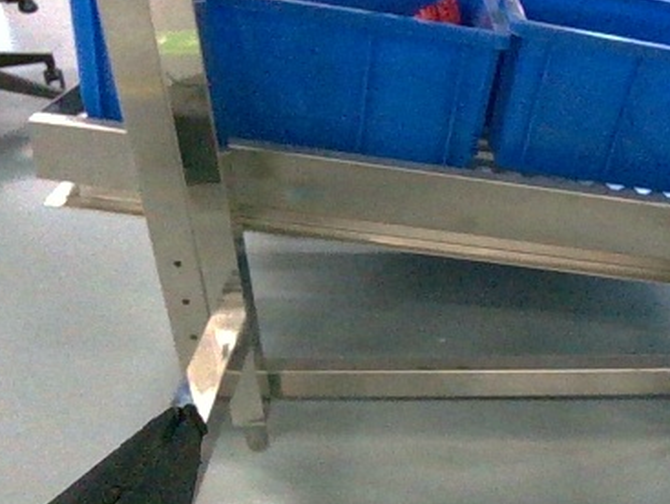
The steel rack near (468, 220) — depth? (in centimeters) approx. 83.9 centimeters
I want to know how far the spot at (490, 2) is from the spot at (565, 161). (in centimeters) approx. 22.2 centimeters
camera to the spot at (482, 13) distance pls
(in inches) approx. 36.3 inches
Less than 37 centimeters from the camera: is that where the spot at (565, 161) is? no
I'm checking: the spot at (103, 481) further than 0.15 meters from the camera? no
